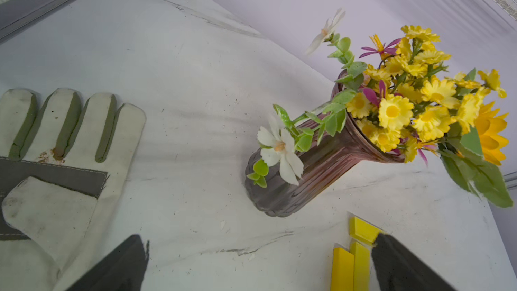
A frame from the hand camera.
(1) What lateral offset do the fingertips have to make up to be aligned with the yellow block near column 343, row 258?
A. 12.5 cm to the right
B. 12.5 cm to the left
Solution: A.
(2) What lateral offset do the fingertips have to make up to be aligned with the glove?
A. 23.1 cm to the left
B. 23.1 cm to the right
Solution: A.
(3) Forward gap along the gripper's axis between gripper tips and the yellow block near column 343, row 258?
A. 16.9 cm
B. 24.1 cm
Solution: A.
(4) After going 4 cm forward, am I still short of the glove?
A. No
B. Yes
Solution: B.
